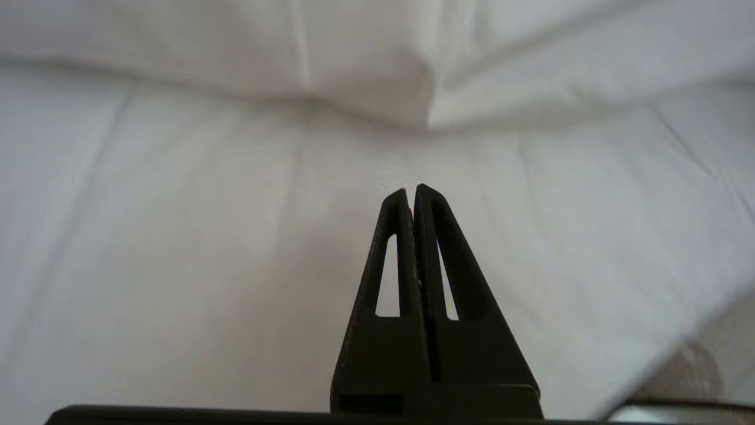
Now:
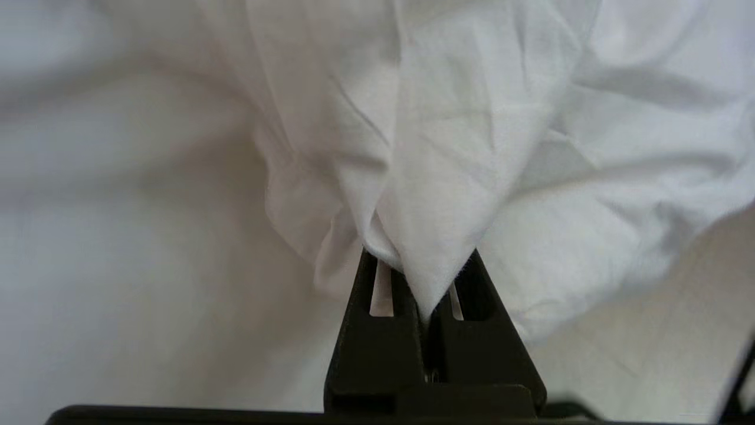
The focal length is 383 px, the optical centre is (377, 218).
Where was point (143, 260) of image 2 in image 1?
[625, 210]
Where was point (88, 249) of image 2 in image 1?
[581, 195]
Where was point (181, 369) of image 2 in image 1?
[651, 321]
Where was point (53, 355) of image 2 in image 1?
[568, 290]
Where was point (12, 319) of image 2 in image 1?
[538, 253]
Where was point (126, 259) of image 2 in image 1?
[612, 208]
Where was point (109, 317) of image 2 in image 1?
[604, 262]
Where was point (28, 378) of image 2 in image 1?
[552, 308]
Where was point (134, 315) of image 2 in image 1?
[622, 262]
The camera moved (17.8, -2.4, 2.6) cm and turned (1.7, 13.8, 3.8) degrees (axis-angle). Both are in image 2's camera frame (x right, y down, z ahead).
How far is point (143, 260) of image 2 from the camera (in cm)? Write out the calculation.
In image 1: (625, 210)
Lens distortion: small
Without the rotation = (625, 210) rotated by (-1.7, -13.8, -3.8) degrees = (509, 210)
Shift in x = 509 - 143 = 366 px
Pixels from centre = 509 - 377 = 132 px
Depth = (focal length · move right - pixels from centre · move ahead) / shift = (383 · 17.8 - 132 · 2.6) / 366 = (6817.4 - 343.2) / 366 = 6474.2 / 366 = 17.7 cm
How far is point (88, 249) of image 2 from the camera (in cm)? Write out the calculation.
In image 1: (581, 195)
Lens distortion: small
Without the rotation = (581, 195) rotated by (-1.7, -13.8, -3.8) degrees = (473, 199)
Shift in x = 473 - 88 = 385 px
Pixels from centre = 473 - 377 = 96 px
Depth = (focal length · move right - pixels from centre · move ahead) / shift = (383 · 17.8 - 96 · 2.6) / 385 = (6817.4 - 249.6) / 385 = 6567.8 / 385 = 17.1 cm
